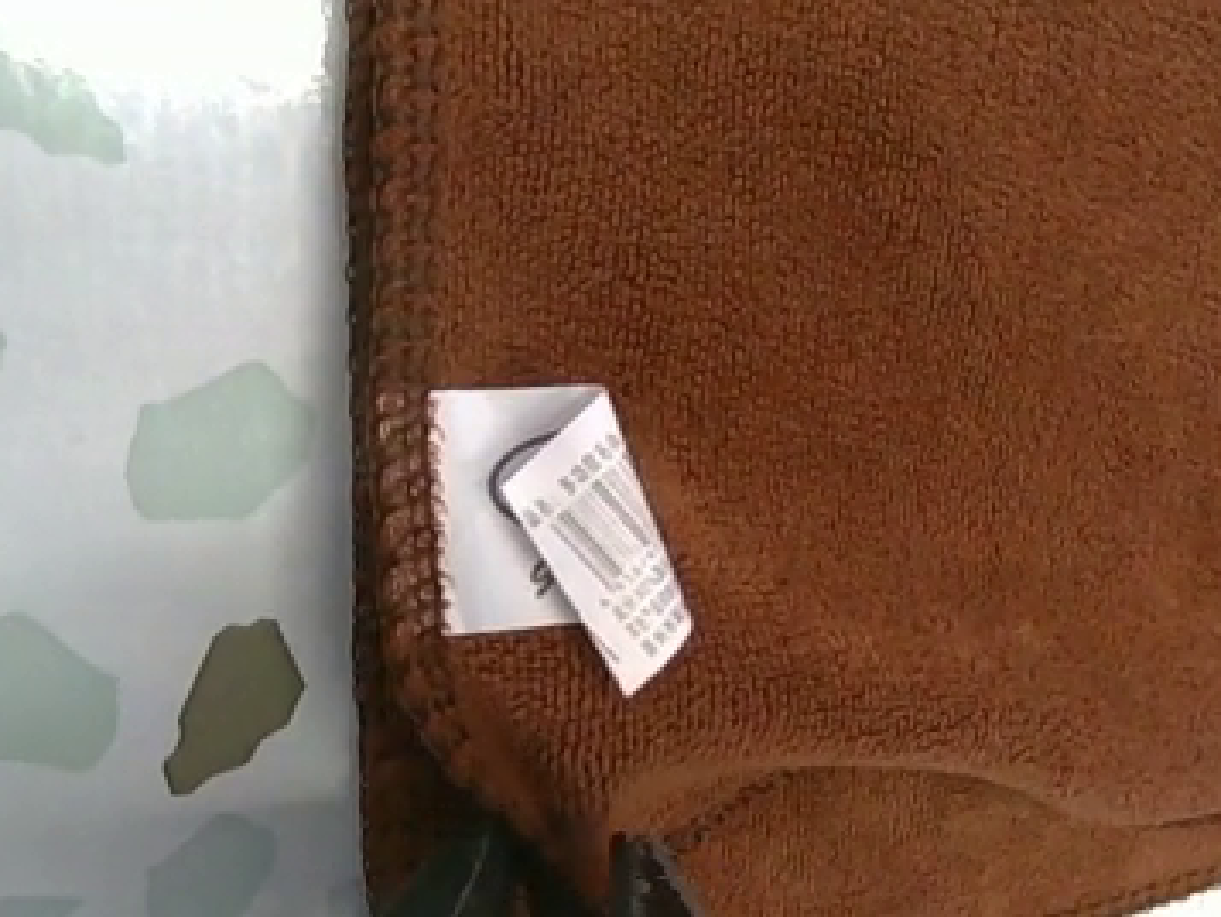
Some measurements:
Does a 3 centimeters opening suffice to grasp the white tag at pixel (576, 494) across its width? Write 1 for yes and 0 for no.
1
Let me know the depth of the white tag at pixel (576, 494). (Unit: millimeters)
About 143 millimeters.
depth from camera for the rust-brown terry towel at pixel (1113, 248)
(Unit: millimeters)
About 171 millimeters.
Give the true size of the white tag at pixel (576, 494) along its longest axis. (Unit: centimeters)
About 2.8 centimeters.
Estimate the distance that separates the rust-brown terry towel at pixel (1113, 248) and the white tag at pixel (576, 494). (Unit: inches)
About 3.2 inches.
